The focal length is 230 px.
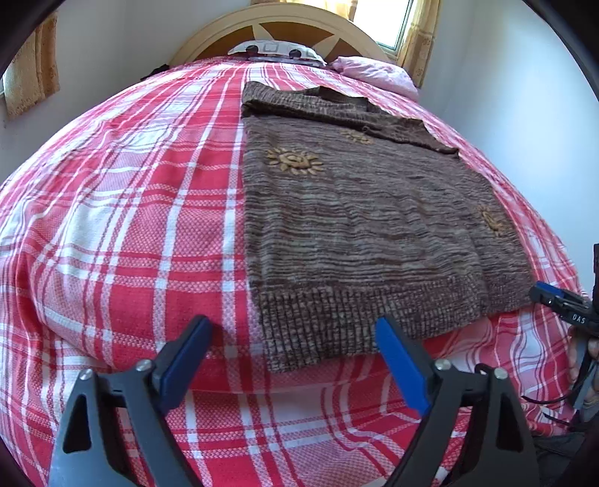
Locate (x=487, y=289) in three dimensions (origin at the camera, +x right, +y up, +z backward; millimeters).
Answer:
(179, -31, -152)

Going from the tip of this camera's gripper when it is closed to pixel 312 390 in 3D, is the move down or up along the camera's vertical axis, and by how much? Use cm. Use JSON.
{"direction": "down", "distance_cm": 7.0}

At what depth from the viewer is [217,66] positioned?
2.518ft

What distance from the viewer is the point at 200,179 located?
0.577 ft

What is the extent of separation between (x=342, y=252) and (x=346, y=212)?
0.04m

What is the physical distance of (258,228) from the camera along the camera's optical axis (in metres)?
0.14

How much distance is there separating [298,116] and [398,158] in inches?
6.22

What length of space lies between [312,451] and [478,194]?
0.38 meters

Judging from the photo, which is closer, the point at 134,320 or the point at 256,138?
the point at 134,320

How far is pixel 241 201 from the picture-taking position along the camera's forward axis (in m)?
0.17

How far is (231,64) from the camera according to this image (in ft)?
2.70

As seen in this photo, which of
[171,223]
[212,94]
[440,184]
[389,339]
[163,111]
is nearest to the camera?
[389,339]

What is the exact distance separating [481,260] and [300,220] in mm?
191

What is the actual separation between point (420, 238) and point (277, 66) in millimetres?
1152

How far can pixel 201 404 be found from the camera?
12.2 cm

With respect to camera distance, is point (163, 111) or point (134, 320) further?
point (163, 111)

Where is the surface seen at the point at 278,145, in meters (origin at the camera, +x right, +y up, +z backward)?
(-0.015, 0.117, -0.223)

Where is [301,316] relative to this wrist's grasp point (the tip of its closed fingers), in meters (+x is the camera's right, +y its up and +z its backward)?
(0.005, 0.003, 0.015)

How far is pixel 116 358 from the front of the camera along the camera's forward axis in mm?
94

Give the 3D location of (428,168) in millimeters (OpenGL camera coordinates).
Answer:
(195, 125, -271)

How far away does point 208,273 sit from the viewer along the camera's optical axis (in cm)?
12.5

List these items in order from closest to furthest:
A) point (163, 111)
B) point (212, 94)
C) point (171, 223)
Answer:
point (171, 223)
point (163, 111)
point (212, 94)

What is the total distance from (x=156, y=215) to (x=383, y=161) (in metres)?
0.25

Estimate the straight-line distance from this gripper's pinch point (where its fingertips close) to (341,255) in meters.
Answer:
0.05

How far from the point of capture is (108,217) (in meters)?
0.13

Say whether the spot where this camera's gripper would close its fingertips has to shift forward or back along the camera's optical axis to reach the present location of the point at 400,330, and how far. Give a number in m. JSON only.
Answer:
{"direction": "back", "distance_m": 0.039}

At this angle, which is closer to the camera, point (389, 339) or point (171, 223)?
point (389, 339)
